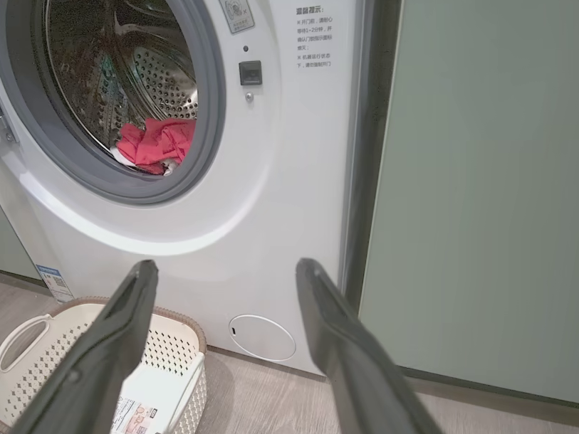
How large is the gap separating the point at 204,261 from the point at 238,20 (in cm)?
31.3

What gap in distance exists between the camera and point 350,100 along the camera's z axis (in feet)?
1.143

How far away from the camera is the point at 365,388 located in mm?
69

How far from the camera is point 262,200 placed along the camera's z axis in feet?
1.394

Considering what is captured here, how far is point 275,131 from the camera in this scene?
1.254 ft

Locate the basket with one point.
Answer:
(35, 375)

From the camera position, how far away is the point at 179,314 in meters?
0.527

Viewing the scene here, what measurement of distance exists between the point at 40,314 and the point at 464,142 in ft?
2.977

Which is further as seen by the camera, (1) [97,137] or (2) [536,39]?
(1) [97,137]

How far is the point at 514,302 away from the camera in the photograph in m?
0.440

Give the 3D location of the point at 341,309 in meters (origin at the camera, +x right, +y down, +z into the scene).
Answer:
(0.013, 0.023, 0.089)

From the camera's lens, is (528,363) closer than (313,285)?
No

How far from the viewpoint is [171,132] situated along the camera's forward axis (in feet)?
1.721

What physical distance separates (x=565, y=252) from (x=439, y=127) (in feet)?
0.616

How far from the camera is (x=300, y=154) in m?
0.382

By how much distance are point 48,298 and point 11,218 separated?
11.82 inches

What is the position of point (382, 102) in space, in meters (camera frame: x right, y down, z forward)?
(0.086, -0.107, 0.357)

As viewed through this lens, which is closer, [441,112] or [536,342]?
[441,112]
